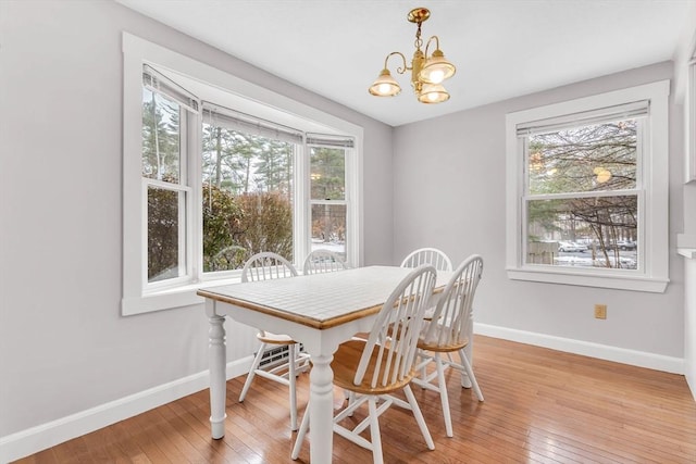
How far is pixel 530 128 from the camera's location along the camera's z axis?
3197 mm

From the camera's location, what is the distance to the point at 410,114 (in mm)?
3721

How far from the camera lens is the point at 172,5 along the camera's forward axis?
193 centimetres

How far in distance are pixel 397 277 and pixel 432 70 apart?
4.28 feet

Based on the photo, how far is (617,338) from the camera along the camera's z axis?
276 centimetres

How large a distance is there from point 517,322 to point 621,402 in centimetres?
116

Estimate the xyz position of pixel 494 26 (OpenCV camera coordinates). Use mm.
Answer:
(924, -1298, 2098)

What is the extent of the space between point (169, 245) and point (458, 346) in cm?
202

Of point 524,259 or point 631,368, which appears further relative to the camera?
point 524,259

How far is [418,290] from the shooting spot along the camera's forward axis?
1447mm

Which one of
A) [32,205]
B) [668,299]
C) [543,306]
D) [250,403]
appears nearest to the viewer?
[32,205]

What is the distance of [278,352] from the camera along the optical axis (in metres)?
2.75

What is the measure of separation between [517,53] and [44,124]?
296 centimetres

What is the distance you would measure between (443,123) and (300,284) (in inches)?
105

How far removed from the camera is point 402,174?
410cm

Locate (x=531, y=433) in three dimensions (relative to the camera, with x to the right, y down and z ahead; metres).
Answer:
(0.99, 1.09, 1.80)

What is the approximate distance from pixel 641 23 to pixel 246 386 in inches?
134

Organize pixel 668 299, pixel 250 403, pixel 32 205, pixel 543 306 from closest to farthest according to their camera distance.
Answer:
1. pixel 32 205
2. pixel 250 403
3. pixel 668 299
4. pixel 543 306

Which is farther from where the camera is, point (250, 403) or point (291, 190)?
point (291, 190)

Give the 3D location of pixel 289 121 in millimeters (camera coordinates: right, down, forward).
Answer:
(-548, -1044, 3127)

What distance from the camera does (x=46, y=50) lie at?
1.67 m

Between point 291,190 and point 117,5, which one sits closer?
point 117,5

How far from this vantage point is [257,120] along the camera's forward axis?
295cm
